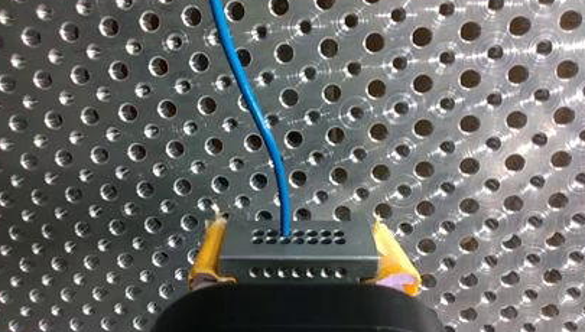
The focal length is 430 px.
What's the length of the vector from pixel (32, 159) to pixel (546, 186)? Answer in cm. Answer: Just about 25.7 centimeters.
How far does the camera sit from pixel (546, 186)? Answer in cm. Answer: The camera is 20.3 centimeters from pixel (546, 186).
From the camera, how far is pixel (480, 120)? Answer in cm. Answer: That's 19.8 centimeters.
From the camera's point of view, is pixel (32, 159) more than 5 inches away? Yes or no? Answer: Yes.
